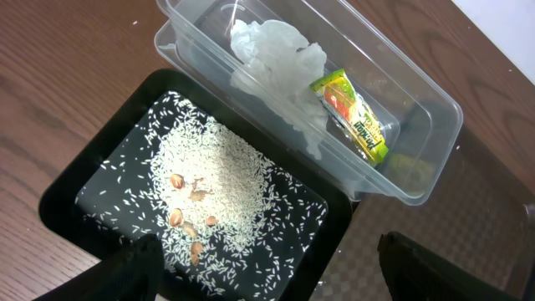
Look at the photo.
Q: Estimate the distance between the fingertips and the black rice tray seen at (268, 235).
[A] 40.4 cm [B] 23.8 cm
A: [B]
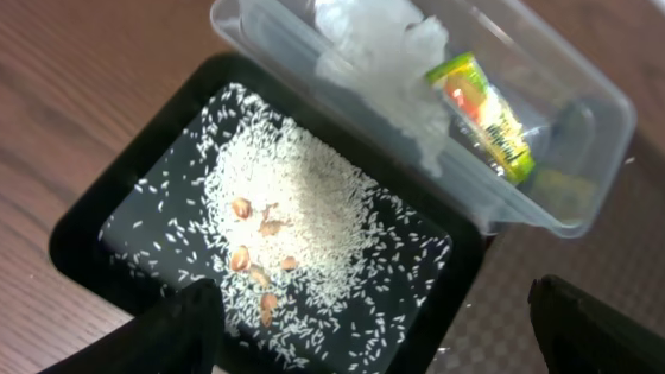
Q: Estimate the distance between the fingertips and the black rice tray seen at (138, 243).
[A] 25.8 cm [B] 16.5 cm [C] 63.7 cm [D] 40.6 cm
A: [A]
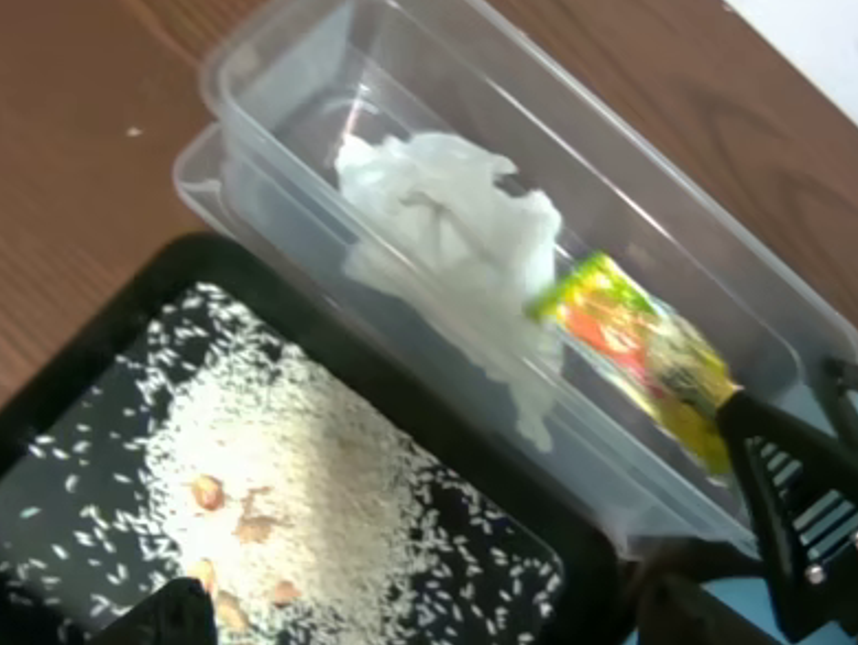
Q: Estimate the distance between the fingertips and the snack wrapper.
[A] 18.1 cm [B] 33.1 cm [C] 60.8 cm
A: [B]
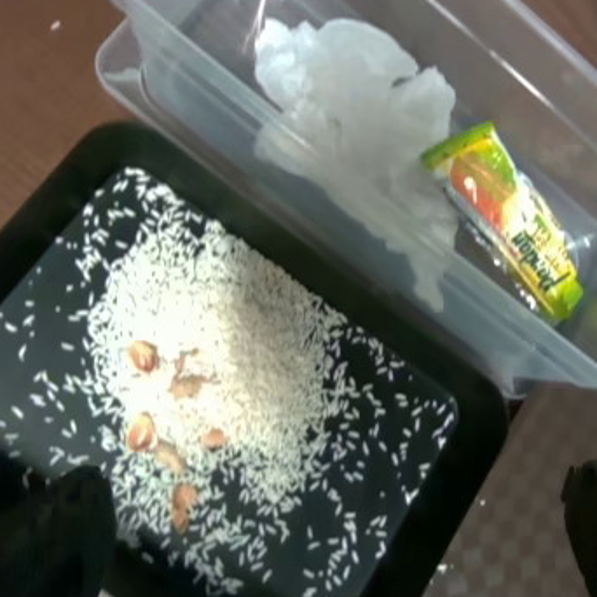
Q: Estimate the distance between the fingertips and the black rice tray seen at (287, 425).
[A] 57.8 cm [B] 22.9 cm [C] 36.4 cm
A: [B]
